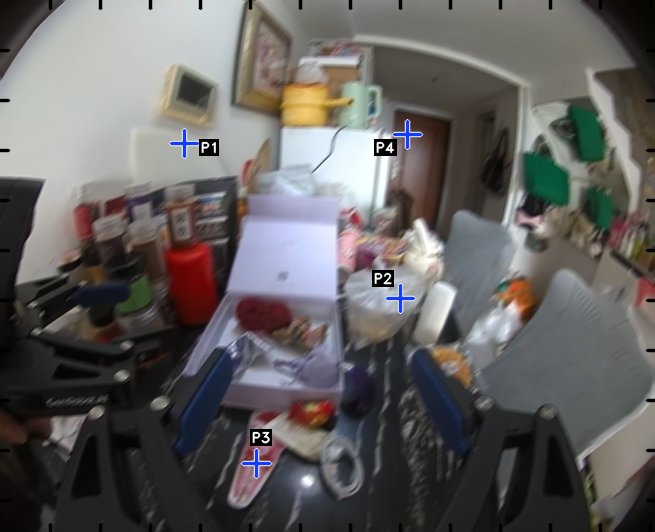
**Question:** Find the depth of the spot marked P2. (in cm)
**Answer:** 44.1

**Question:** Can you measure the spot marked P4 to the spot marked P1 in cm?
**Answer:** 369.4

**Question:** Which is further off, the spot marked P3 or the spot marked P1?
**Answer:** spot marked P1

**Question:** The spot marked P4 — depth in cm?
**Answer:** 327.3

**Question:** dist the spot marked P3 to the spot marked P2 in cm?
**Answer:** 35.3

